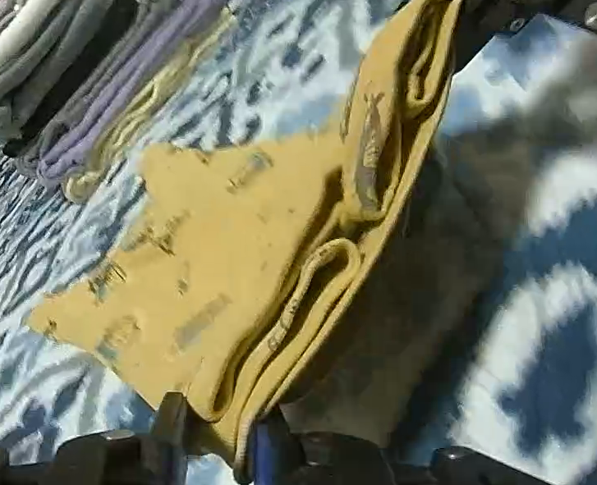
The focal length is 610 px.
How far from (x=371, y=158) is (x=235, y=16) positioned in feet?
1.789

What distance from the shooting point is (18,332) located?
1.481ft

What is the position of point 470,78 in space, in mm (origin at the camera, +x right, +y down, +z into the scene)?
(79, -74, 265)

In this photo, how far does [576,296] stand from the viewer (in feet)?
0.544

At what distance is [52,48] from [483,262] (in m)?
0.517

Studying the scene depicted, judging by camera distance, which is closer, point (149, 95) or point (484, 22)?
point (484, 22)

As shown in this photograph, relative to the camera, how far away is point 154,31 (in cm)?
59.5

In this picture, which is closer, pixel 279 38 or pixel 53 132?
pixel 279 38

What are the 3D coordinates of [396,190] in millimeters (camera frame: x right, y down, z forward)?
(25, -13, 155)

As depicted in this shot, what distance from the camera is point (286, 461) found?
10.6 cm

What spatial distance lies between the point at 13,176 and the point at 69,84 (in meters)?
0.635

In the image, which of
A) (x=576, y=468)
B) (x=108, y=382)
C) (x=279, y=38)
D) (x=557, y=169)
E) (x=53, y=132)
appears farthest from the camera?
(x=53, y=132)

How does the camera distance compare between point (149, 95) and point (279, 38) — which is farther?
point (149, 95)

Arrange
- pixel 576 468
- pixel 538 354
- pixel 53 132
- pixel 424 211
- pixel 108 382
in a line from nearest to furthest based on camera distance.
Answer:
1. pixel 576 468
2. pixel 538 354
3. pixel 424 211
4. pixel 108 382
5. pixel 53 132

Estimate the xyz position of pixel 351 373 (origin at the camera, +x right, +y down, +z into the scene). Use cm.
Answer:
(1.8, 4.4, 20.2)

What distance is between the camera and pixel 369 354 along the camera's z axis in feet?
0.669

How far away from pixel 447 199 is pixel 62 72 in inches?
18.88

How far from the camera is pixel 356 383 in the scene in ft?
0.652

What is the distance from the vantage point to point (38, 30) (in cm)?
55.1

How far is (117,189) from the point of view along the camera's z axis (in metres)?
0.517

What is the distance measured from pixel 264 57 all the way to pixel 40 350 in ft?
0.925

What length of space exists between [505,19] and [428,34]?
0.023 metres

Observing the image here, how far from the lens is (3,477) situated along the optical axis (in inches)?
3.19
